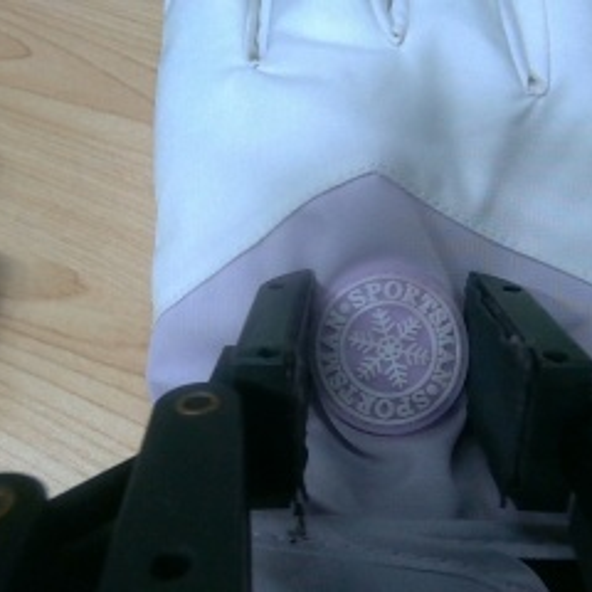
(1) For a two-finger grasp, how wide is the round snowflake badge @ <390, 336>? Use cm.
Solution: 2.5
(2) Distance of the glove @ <395, 134> from the lens? Use cm.
Solution: 10.5
